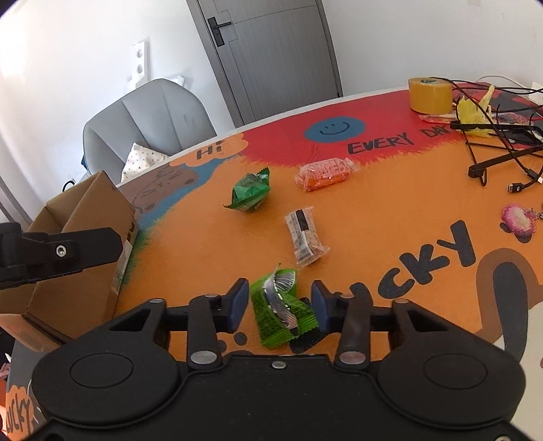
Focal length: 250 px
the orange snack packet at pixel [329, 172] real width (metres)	0.027
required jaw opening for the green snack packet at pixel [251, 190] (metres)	0.032
